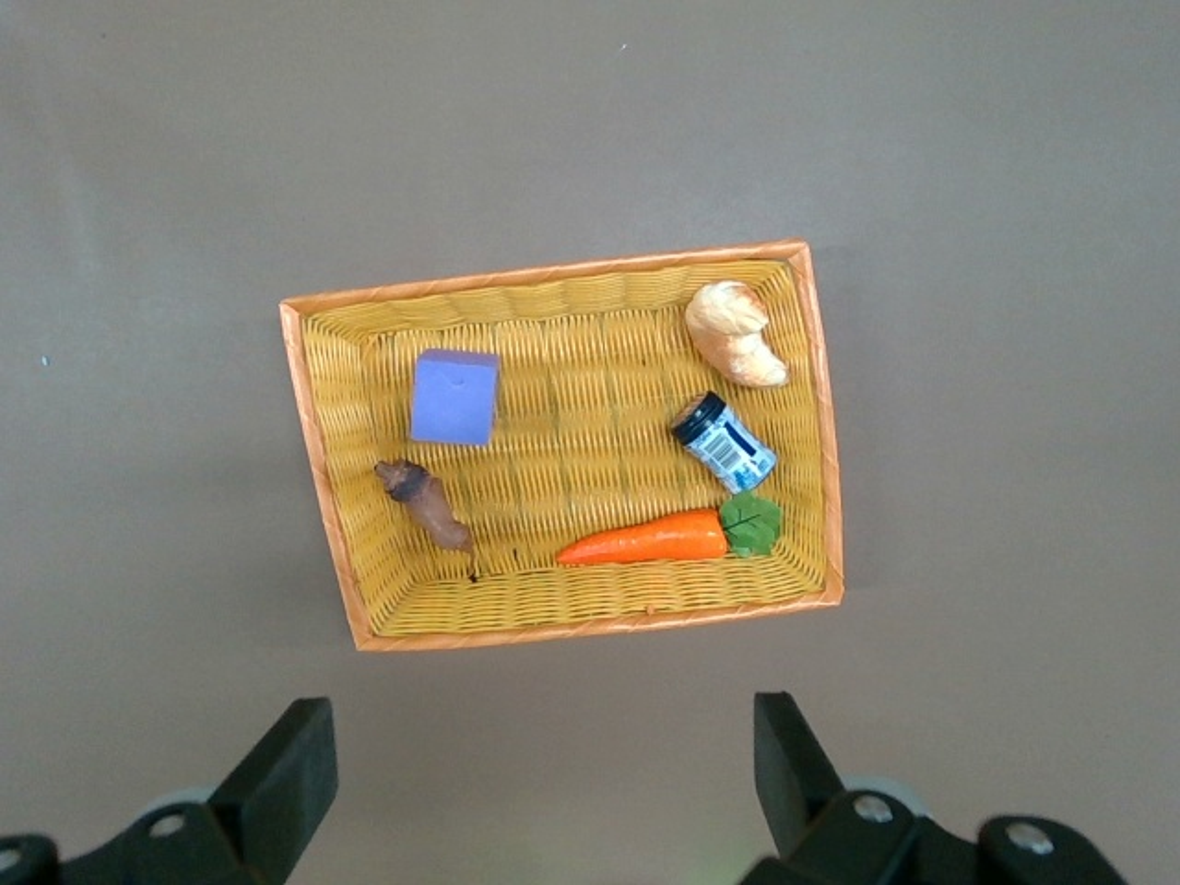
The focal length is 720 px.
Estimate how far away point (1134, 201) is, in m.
0.568
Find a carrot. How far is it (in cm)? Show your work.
Location: (648, 539)
Opposite edges: (578, 540), (724, 533)
Apparent span = sqrt((724 - 578)^2 + (540 - 533)^2) = 146 px
Actual span ≈ 12.1 cm
Depth = focal length * actual span / apparent span = 720 * 12.1 / 146 = 59.7 cm
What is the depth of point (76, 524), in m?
0.626
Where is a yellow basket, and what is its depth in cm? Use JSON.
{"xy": [554, 625], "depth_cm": 56.8}
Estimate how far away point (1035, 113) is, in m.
0.559
